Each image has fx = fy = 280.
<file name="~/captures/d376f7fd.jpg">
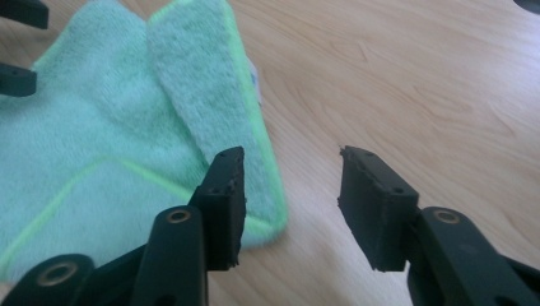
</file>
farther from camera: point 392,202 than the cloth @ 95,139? No
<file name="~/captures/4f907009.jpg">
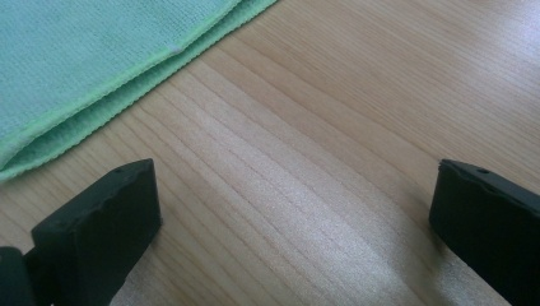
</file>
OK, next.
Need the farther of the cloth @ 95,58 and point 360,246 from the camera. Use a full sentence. Between point 360,246 and the cloth @ 95,58, the one that lies farther from the camera is the cloth @ 95,58.
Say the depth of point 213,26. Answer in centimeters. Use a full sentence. The estimated depth of point 213,26 from the camera is 13.4 centimeters.
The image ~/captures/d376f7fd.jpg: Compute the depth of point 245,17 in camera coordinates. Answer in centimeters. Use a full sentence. Measured from the camera, point 245,17 is 23.5 centimeters away.
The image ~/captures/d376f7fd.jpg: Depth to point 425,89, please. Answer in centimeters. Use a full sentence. In camera coordinates, point 425,89 has a depth of 18.4 centimeters.
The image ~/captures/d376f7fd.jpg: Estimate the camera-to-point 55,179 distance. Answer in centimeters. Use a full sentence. In camera coordinates, point 55,179 has a depth of 18.0 centimeters.
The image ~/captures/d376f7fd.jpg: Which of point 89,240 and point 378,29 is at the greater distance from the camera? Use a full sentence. Of the pair point 89,240 and point 378,29, the one farther out is point 378,29.
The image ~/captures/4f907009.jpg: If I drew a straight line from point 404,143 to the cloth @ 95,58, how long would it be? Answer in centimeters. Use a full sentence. A string stretched from point 404,143 to the cloth @ 95,58 would measure 13.7 centimeters.
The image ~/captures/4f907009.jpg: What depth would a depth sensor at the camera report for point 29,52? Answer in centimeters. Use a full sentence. The depth of point 29,52 is 12.4 centimeters.
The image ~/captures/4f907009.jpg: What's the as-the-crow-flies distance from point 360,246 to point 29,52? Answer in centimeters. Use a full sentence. A straight line from point 360,246 to point 29,52 would be 16.1 centimeters long.
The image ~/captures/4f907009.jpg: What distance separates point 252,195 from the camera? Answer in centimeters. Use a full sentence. From the lens, point 252,195 is about 10.1 centimeters away.
